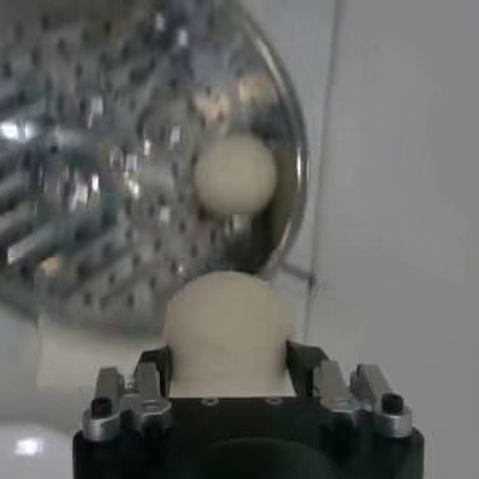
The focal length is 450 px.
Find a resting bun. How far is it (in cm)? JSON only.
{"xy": [235, 172], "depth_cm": 39.0}
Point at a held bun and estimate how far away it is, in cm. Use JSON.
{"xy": [224, 314], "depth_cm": 22.9}
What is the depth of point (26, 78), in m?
0.35
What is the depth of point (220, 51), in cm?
40.5
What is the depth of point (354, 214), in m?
0.61
